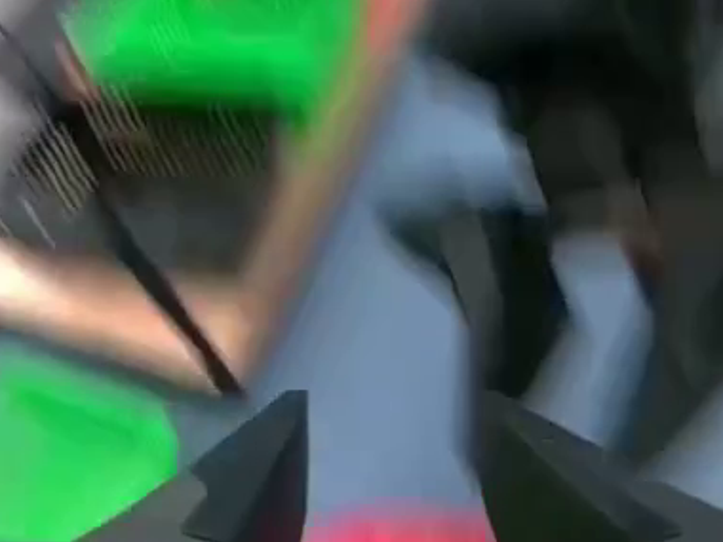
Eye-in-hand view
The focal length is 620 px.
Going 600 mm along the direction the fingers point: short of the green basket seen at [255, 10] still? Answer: No
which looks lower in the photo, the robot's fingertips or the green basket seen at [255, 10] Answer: In the photo, the robot's fingertips appear lower than the green basket seen at [255, 10].
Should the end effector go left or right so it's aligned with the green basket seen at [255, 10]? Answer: Left, that's it.
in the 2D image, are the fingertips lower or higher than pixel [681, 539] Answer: The fingertips are higher in the 2D image.
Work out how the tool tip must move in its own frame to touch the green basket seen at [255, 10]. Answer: The gripper should go 68 mm left, 109 mm up and 392 mm forward.
